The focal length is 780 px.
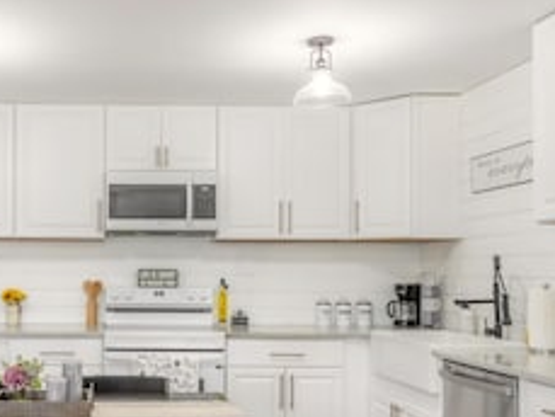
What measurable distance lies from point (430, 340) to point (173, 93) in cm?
207

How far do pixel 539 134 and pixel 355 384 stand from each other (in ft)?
6.88

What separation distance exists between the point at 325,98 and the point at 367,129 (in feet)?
5.68

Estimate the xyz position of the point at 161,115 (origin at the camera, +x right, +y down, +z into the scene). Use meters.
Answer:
(-0.77, -0.60, 5.09)

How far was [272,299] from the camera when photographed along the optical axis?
17.9ft

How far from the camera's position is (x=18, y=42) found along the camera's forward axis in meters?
3.68

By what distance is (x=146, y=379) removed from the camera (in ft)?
10.2

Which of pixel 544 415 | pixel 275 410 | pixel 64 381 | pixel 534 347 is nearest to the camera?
pixel 64 381

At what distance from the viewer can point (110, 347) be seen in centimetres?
464

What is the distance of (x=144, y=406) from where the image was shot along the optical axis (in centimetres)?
279

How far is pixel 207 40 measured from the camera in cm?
377

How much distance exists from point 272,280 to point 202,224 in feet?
2.63

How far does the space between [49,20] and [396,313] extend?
3050 millimetres

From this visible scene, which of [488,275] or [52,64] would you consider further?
[488,275]

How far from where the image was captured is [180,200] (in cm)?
492

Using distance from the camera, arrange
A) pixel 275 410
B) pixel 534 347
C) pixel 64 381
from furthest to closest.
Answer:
1. pixel 275 410
2. pixel 534 347
3. pixel 64 381

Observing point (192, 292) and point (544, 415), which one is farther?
point (192, 292)

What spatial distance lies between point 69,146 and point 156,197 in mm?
672

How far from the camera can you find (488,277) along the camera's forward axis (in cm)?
482

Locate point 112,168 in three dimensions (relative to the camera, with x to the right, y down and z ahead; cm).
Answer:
(-108, -26, 499)

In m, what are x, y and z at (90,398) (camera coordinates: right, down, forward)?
(-0.68, 0.69, 2.73)

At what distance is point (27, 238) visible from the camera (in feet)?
16.3

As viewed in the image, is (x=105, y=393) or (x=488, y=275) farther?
(x=488, y=275)
